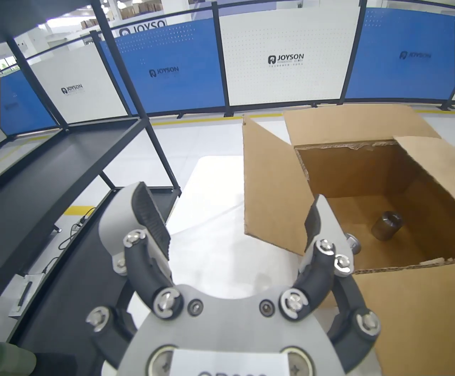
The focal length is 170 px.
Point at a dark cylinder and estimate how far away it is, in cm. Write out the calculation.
Pixel: (387, 225)
Edges: (375, 238), (397, 214)
Span in pixels = √((397 - 375)² + (238 - 214)²) = 33 px
Real span ≈ 6.3 cm
Depth = focal length · real span / span in pixels = 170 · 6.3 / 33 = 32.5 cm
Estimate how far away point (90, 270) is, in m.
0.582
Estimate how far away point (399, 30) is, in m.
1.501
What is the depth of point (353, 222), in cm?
36.6
